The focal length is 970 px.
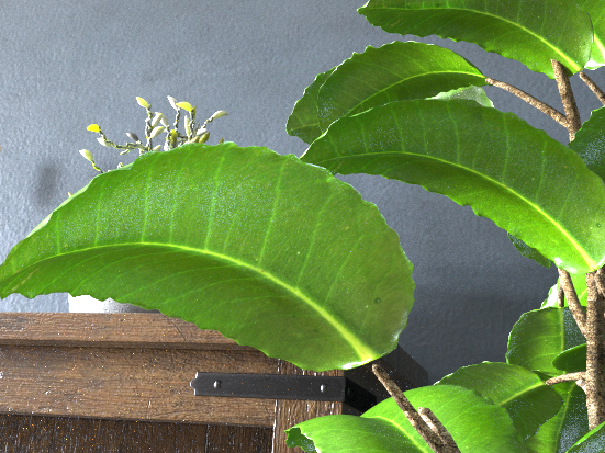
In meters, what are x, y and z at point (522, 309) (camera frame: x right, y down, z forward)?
(0.35, 0.13, 1.61)

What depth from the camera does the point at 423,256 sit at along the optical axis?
5.52 ft

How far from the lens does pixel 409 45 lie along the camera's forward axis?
103 centimetres

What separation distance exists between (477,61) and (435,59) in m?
0.75

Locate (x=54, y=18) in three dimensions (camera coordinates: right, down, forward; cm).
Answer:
(-54, -45, 206)

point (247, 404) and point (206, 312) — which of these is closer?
point (206, 312)

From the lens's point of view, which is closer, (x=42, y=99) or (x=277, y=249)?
(x=277, y=249)

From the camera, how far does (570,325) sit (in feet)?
3.43

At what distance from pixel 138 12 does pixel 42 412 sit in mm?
979

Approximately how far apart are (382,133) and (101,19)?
141 cm

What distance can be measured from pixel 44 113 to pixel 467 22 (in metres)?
1.25

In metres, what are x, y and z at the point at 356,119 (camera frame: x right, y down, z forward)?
(0.04, -0.08, 0.73)

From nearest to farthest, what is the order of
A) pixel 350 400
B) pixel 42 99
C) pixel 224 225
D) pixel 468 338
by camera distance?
pixel 224 225
pixel 350 400
pixel 468 338
pixel 42 99

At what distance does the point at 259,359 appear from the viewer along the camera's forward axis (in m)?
1.26

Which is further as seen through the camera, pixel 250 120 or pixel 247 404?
pixel 250 120

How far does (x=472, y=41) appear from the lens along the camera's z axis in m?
0.99

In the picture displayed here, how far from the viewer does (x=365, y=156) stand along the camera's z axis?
80cm

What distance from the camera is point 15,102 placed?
6.65 feet

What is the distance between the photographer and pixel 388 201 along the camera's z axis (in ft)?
5.68

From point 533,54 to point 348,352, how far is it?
0.49 meters

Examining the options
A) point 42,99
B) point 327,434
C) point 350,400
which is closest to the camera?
point 327,434

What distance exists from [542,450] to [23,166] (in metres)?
1.32

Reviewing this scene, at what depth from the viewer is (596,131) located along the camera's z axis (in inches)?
29.4
